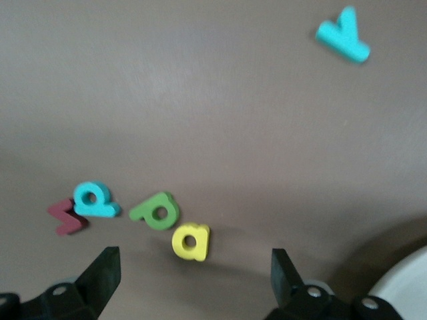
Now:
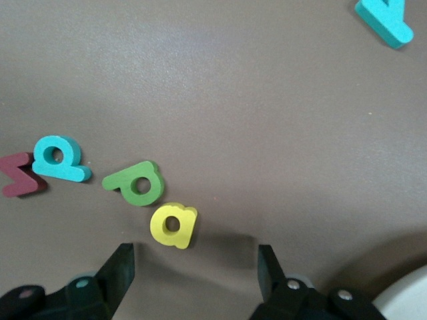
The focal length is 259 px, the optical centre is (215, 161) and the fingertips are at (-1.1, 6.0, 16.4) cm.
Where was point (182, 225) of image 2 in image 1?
[198, 241]
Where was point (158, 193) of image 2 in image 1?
[174, 217]
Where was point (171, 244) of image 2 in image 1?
[191, 258]
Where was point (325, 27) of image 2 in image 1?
[293, 56]
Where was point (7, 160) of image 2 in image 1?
[56, 206]
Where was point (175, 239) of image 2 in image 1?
[194, 254]
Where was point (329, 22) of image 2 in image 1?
[296, 50]
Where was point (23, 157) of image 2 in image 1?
[66, 203]
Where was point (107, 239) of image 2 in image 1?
[140, 261]
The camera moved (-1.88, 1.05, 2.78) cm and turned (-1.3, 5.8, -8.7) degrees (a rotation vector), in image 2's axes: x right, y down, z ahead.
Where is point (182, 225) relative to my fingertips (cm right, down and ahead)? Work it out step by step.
Match in image 1: (198, 241)
Lens distortion: small
Corrected for the turn = (198, 241) rotated by (1.3, -5.8, 8.7) degrees = (160, 230)
Parallax in x = 160 - 182 = -22 px
Pixels from centre = 160 - 215 = -55 px
Depth = (focal length * move right - pixels from centre * move ahead) / parallax = (259 * (-1.88) - (-55) * 2.78) / (-22) = (-486.92 - (-152.9)) / (-22) = -334.02 / (-22) = 15.2 cm
Right of the camera = (x - centre x) * depth / focal length = (182 - 215) * 15.2 / 259 = -1.9 cm
Down from the camera = (y - centre y) * depth / focal length = (225 - 161) * 15.2 / 259 = 3.8 cm
From the fingertips = (right, down, depth) - fingertips = (-1.9, 3.8, 15.2) - (-1.1, 6.0, 16.4) = (-0.8, -2.2, -1.2) cm
Would the fingertips close on that exact spot? no
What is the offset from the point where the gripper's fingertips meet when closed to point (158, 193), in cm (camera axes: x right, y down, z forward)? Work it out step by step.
Match in image 1: (174, 217)
Lens distortion: small
Corrected for the turn = (174, 217) rotated by (1.3, -5.8, 8.7) degrees = (139, 203)
Parallax in x = 139 - 158 = -19 px
Pixels from centre = 139 - 215 = -76 px
Depth = (focal length * move right - pixels from centre * move ahead) / parallax = (259 * (-1.88) - (-76) * 2.78) / (-19) = (-486.92 - (-211.28)) / (-19) = -275.64 / (-19) = 14.5 cm
Right of the camera = (x - centre x) * depth / focal length = (158 - 215) * 14.5 / 259 = -3.2 cm
Down from the camera = (y - centre y) * depth / focal length = (193 - 161) * 14.5 / 259 = 1.8 cm
From the fingertips = (right, down, depth) - fingertips = (-3.2, 1.8, 14.5) - (-1.1, 6.0, 16.4) = (-2.1, -4.2, -1.9) cm
Would the fingertips close on that exact spot? no
